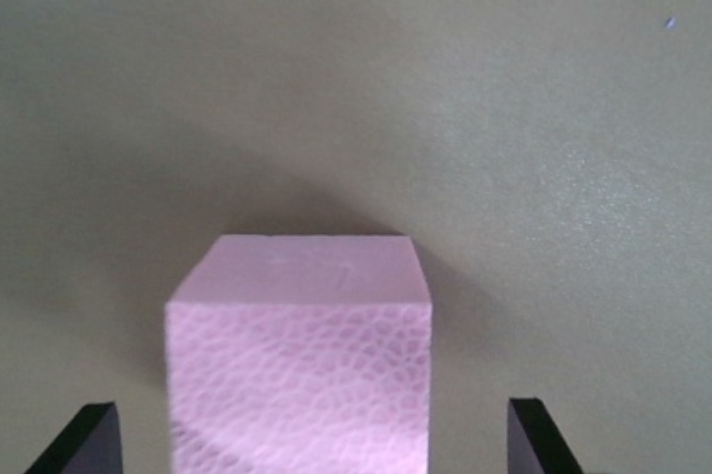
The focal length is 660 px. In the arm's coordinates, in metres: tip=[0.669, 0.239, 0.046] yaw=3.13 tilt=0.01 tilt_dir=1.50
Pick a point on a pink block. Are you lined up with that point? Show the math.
Pink block: at (298, 335)
Where the gripper would land: (314, 411)
Gap right in the image: about -0.002 m
Gap up in the image: about 0.025 m
Image right, in the arm's axes = (cos(yaw), sin(yaw)) = (cos(3.13), sin(3.13)) = (-1.000, 0.012)
Image up, in the arm's axes = (-sin(yaw), cos(yaw)) = (-0.012, -1.000)
Move = gap right * image right + gap up * image up = -0.002 * (-1.000, 0.012) + 0.025 * (-0.012, -1.000) = (0.002, -0.025) m
Target = tip + move = (0.669, 0.239) + (0.002, -0.025) = (0.671, 0.214) m
Length of the move = sqrt(0.002^2 + (-0.025)^2) = 0.025 m
Lined up (within 0.02 m)? 0.025 >= 0.02, so no
